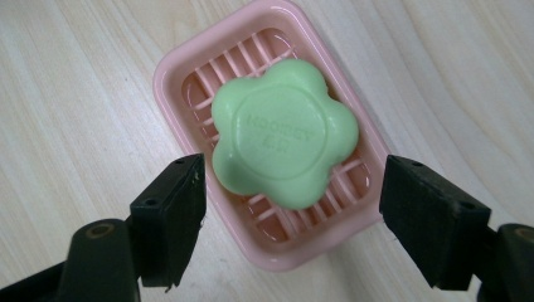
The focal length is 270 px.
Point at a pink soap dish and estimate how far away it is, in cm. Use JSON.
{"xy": [267, 34], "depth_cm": 14.5}
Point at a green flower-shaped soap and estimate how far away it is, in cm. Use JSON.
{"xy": [287, 128], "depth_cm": 11.0}
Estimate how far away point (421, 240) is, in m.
0.08
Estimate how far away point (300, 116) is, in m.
0.11
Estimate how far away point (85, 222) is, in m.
0.17
